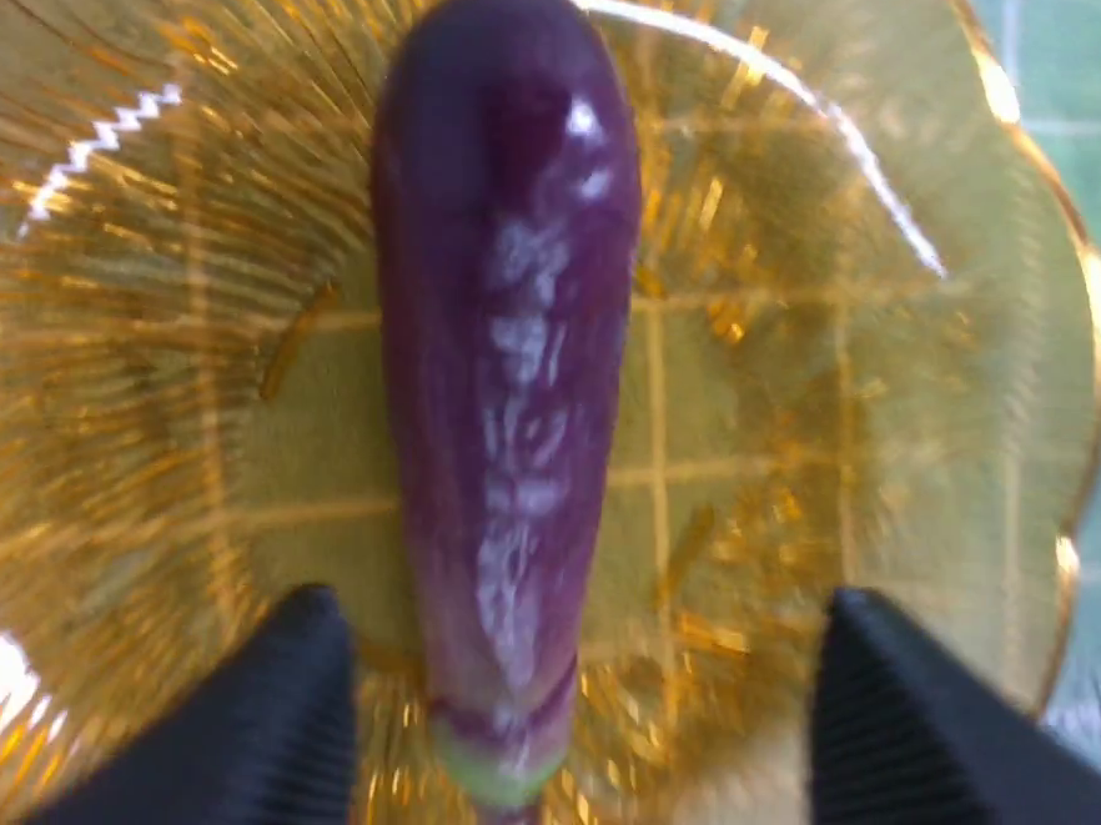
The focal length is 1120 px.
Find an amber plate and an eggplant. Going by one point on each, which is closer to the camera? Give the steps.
Amber plate: pixel (88, 464), depth ≈ 21.4 cm
Eggplant: pixel (503, 186), depth ≈ 19.3 cm
Depths: 19.3 < 21.4
Closer to the camera: eggplant
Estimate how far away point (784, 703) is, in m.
0.269
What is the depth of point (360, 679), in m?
0.240
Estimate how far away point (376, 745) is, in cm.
24.2
